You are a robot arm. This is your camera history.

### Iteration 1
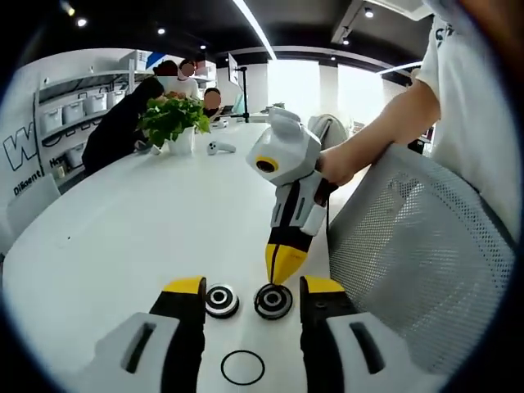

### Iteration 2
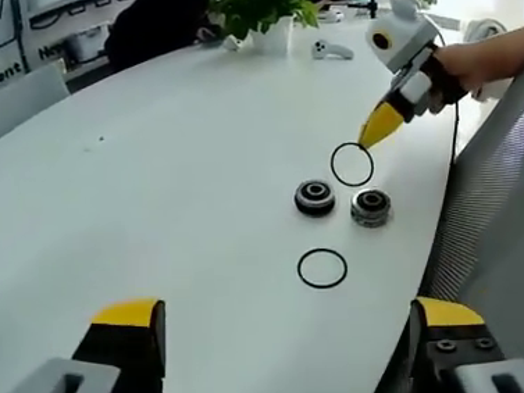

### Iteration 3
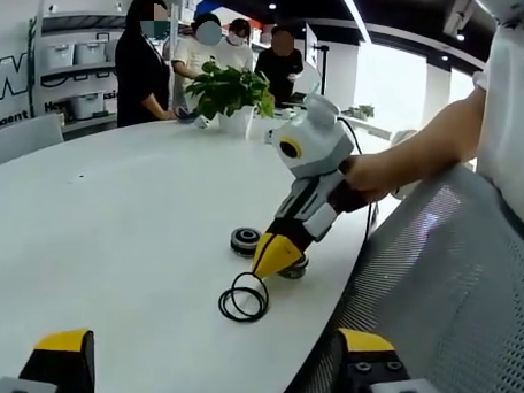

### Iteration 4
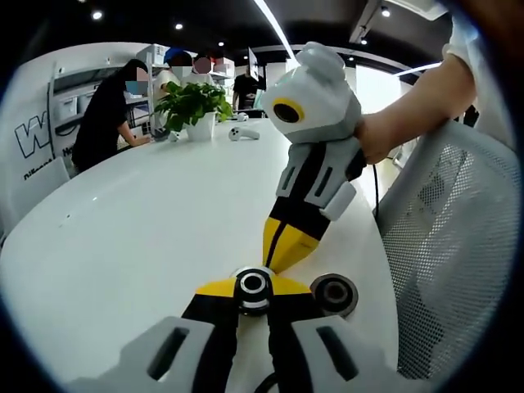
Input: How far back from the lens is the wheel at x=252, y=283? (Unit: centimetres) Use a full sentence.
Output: The depth of the wheel at x=252, y=283 is 12.4 cm.
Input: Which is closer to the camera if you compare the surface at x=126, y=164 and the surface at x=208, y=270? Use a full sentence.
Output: Of the surface at x=126, y=164 and the surface at x=208, y=270, nearest the camera position is the surface at x=208, y=270.
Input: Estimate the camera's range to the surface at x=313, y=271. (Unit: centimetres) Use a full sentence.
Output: The surface at x=313, y=271 is at a depth of 14.9 cm.
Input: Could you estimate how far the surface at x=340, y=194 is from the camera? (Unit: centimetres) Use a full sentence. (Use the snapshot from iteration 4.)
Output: Seen from the camera, the surface at x=340, y=194 lies at a depth of 11.8 cm.
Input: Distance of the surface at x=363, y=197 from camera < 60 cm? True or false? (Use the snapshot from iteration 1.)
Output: True
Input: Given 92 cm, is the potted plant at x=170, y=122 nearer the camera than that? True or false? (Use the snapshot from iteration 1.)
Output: True
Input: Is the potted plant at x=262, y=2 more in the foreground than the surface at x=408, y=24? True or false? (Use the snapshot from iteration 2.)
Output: False
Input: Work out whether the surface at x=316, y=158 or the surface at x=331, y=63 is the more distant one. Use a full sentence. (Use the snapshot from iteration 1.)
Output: Depth comparison of the surface at x=316, y=158 and the surface at x=331, y=63: the farther is the surface at x=331, y=63.
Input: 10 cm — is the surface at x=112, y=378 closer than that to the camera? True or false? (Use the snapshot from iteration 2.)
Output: True
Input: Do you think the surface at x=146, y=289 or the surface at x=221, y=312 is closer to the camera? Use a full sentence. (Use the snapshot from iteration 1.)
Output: Out of the surface at x=146, y=289 and the surface at x=221, y=312, closest to the camera is the surface at x=221, y=312.
